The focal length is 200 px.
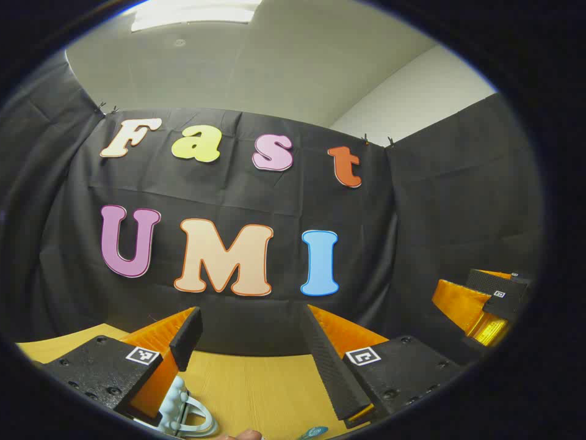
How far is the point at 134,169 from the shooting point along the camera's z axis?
0.386 m

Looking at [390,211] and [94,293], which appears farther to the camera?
[390,211]

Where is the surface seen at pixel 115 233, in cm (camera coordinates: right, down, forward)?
(-46.0, 3.8, 35.5)

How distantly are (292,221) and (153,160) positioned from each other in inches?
16.69

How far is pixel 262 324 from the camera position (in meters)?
0.437

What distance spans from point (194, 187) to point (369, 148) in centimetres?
63.2

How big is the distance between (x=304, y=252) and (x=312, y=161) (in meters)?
0.300

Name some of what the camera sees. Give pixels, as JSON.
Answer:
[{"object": "wooden table", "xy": [255, 385]}]

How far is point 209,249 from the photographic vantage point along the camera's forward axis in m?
0.423

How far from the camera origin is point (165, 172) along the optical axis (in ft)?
1.357

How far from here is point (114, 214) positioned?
35.7cm

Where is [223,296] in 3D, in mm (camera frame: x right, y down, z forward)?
(-163, 212, 419)

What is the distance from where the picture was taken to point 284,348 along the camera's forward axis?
0.452 m

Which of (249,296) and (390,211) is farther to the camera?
(390,211)

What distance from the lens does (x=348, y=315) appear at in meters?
0.511

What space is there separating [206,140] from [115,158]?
29.2 centimetres

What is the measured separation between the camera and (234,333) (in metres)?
0.418
